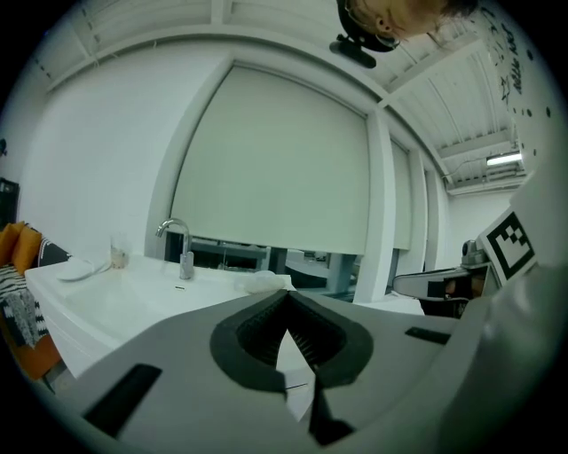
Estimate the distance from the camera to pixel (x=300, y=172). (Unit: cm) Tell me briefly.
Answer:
The camera depth at pixel (x=300, y=172) is 91.9 centimeters.
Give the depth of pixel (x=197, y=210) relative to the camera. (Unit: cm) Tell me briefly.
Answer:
The camera sees pixel (x=197, y=210) at a depth of 71.3 centimeters.
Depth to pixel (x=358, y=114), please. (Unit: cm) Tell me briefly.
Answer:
The z-distance from the camera to pixel (x=358, y=114) is 117.7 centimeters.
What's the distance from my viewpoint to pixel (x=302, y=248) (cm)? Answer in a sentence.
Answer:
The estimated depth of pixel (x=302, y=248) from the camera is 91.6 centimeters.
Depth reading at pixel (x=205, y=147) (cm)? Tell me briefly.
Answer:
Pixel (x=205, y=147) has a depth from the camera of 72.0 centimeters.
